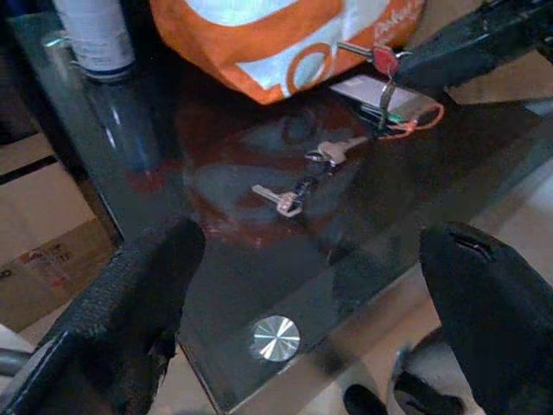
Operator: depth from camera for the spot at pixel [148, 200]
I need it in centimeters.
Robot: Maybe 29.7 cm.
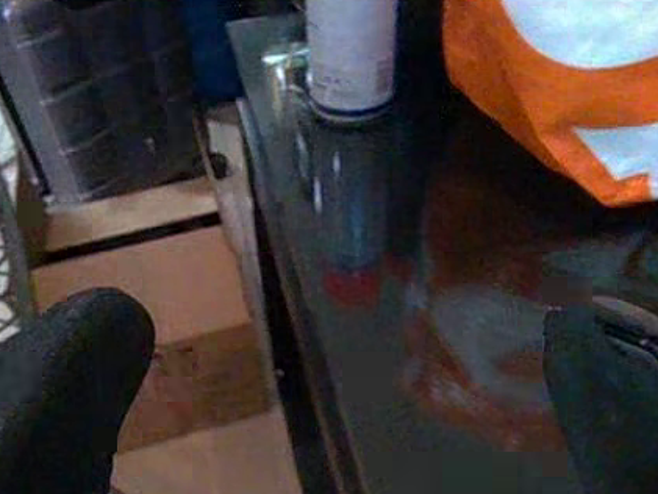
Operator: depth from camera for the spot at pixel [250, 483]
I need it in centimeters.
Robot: Maybe 85.0 cm.
